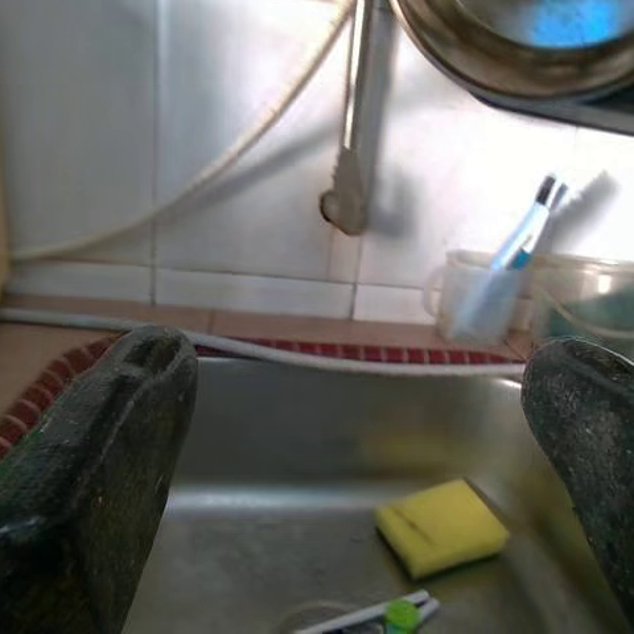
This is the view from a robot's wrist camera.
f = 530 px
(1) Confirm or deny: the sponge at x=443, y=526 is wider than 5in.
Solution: no
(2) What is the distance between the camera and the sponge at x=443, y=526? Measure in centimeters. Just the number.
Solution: 45.3
